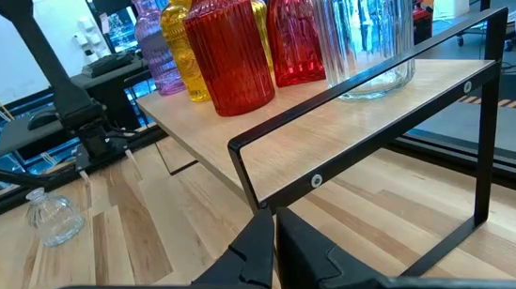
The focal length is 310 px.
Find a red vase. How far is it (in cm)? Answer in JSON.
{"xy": [220, 24], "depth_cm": 24.5}
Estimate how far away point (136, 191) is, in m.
0.540
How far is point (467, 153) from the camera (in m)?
0.347
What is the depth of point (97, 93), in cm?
99.2
